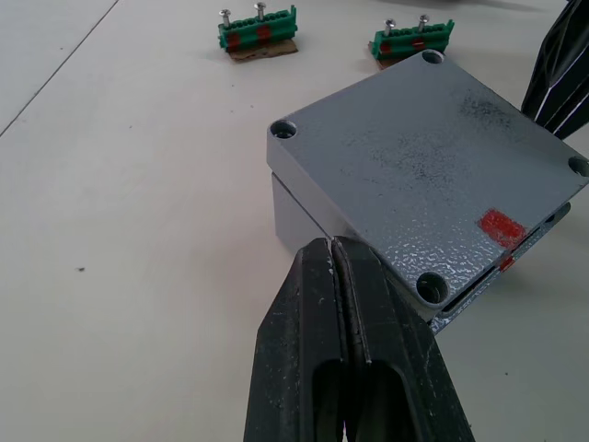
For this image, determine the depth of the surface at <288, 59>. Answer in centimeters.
I'd estimate 21.9 cm.
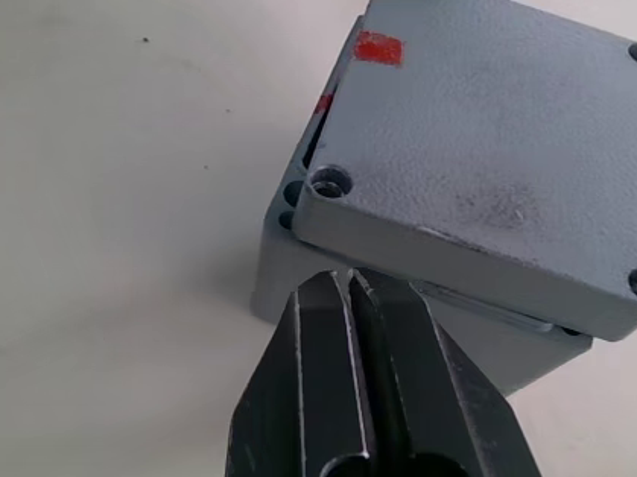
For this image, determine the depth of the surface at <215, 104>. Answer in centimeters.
I'd estimate 19.2 cm.
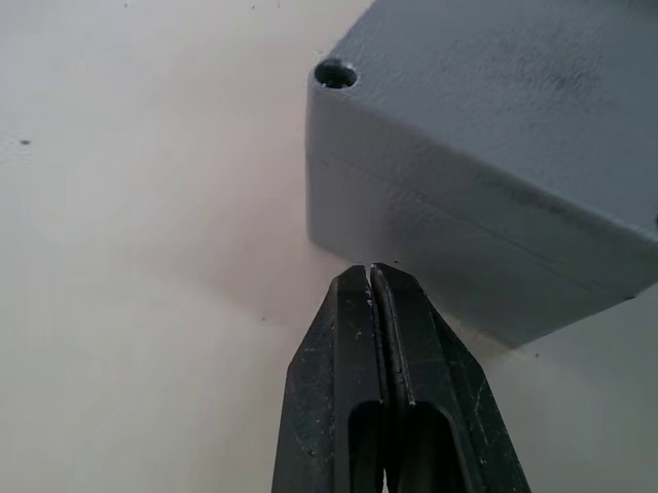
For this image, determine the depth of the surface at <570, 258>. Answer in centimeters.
I'd estimate 7.0 cm.
